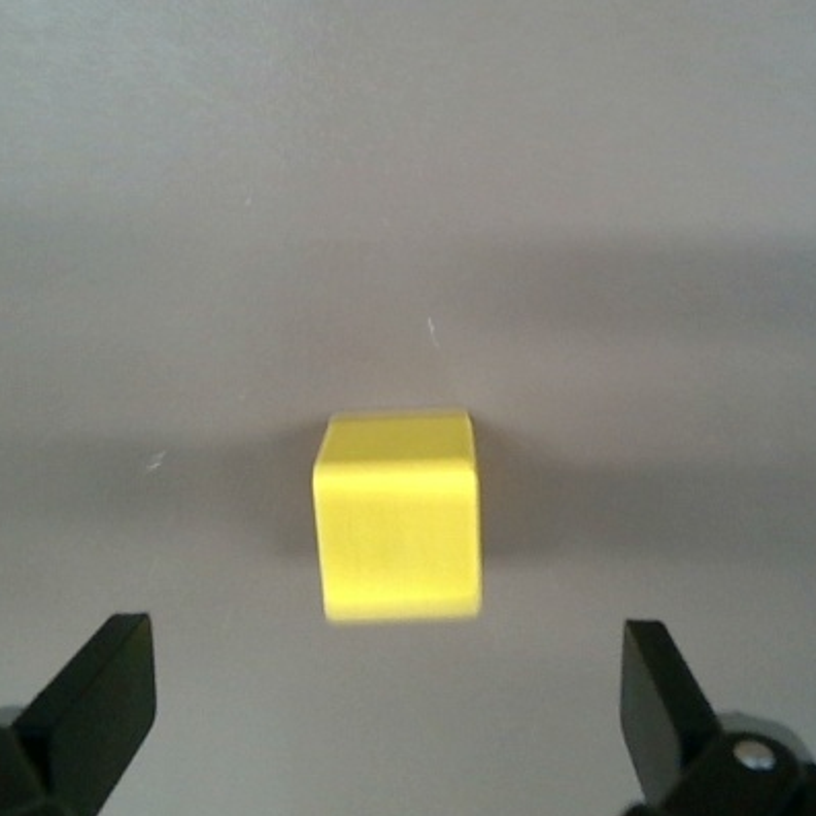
The real-world width of the yellow block is close to 50 millimetres.
At full length, the yellow block measures close to 71 millimetres.
